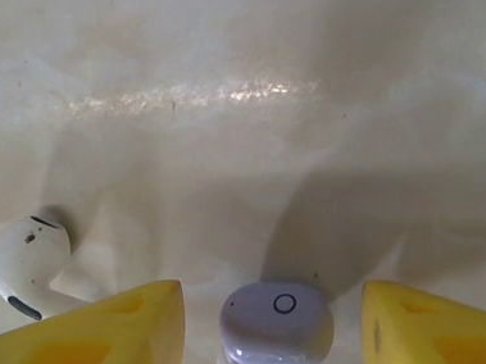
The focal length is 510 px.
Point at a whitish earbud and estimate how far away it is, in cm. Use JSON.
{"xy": [276, 324], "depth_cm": 9.0}
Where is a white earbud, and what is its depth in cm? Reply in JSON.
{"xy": [31, 251], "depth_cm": 10.2}
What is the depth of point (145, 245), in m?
0.11
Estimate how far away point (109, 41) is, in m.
0.10
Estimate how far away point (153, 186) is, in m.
0.10
